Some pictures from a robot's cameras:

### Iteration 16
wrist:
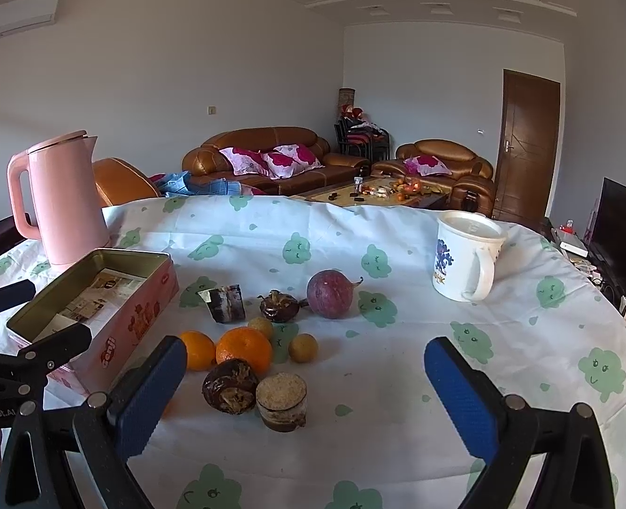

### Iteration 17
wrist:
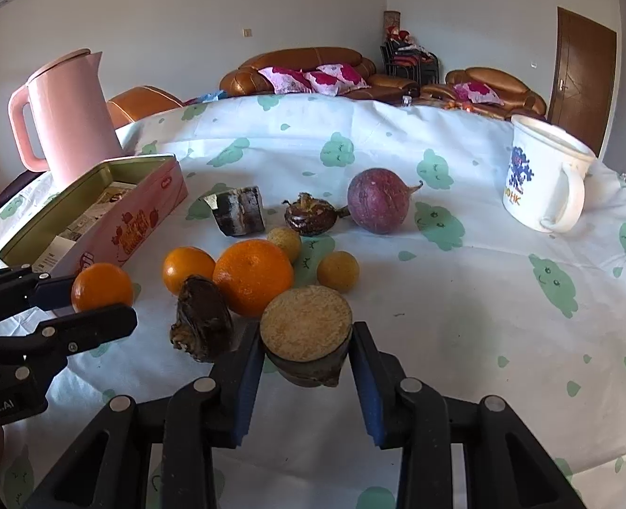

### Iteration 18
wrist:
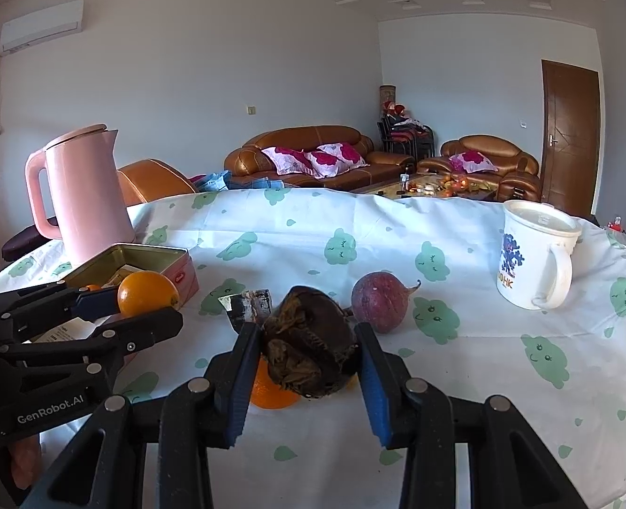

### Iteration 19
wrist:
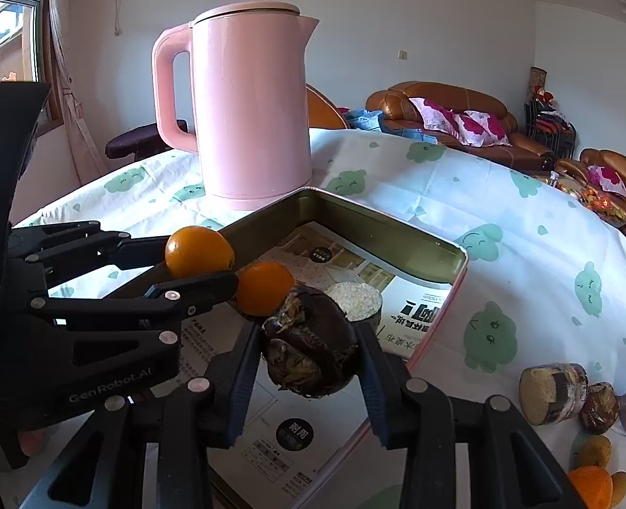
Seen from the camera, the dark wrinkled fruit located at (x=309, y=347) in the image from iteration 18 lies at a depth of 10cm.
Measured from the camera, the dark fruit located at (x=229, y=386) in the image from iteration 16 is 18cm away.
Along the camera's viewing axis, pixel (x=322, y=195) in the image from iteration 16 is 192cm out.
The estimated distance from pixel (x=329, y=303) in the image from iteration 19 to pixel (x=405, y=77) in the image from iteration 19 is 299cm.
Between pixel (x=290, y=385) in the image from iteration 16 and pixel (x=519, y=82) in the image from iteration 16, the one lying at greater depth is pixel (x=519, y=82) in the image from iteration 16.
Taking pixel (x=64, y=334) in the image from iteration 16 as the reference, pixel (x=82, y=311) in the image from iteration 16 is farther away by 16cm.
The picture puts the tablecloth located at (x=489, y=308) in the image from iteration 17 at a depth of 16cm.
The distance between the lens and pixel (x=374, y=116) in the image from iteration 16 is 409cm.
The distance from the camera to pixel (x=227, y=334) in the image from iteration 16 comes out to 23cm.
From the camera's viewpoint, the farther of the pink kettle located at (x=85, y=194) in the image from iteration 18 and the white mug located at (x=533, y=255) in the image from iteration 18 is the pink kettle.
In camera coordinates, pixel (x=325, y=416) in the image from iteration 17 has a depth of 12cm.
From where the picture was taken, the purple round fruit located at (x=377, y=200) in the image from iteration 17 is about 20cm away.
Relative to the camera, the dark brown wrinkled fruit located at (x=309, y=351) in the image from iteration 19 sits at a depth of 10cm.
